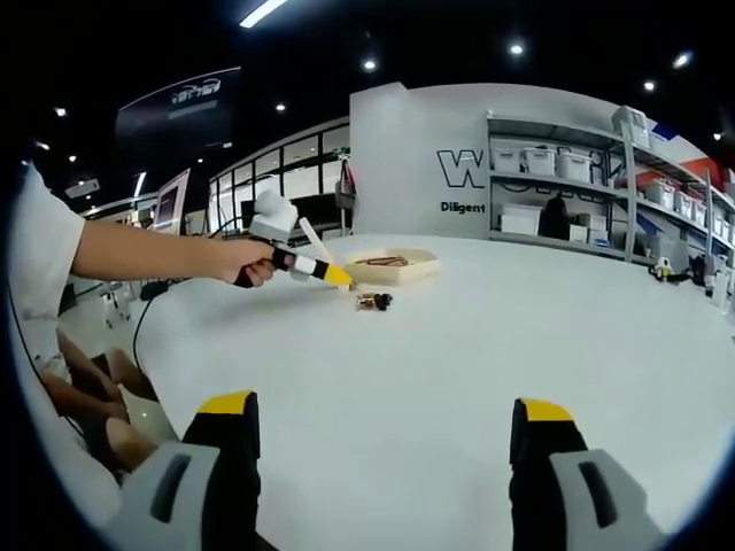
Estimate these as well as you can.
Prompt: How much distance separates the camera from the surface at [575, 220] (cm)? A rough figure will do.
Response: I'd say 183 centimetres.

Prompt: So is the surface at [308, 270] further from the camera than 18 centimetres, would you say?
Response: yes

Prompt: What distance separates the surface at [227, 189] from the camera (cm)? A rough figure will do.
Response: About 441 centimetres from the camera.

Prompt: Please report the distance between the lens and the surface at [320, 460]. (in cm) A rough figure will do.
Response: Close to 12 centimetres.

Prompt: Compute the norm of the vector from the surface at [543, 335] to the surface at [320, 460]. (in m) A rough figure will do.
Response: 0.27 metres

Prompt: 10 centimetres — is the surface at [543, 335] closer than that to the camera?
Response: no

